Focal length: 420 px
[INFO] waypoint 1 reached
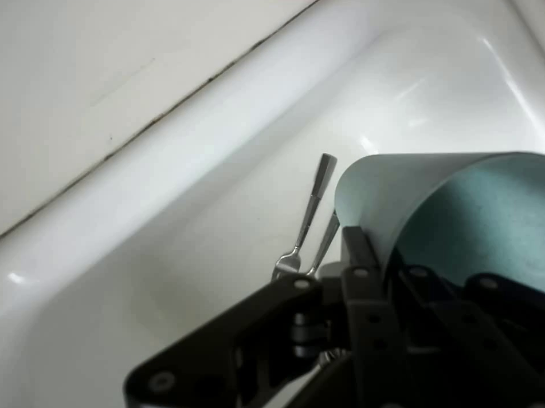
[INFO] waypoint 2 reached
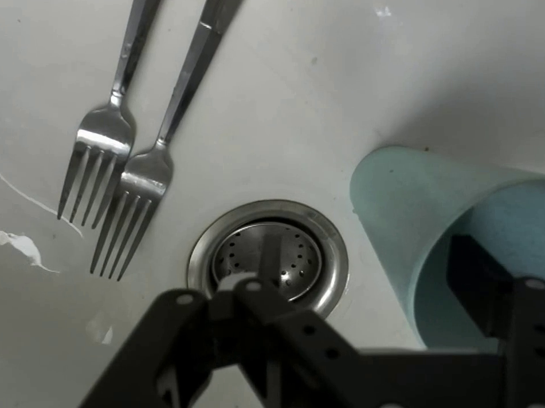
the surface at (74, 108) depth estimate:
24.4 cm
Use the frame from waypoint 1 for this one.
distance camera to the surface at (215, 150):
28.0 cm
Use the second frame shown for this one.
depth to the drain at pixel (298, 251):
29.8 cm
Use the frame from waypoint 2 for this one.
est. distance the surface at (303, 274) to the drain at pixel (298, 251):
1.9 cm
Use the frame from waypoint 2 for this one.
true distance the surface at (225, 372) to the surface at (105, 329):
9.1 cm
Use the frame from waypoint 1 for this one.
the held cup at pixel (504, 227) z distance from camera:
19.1 cm
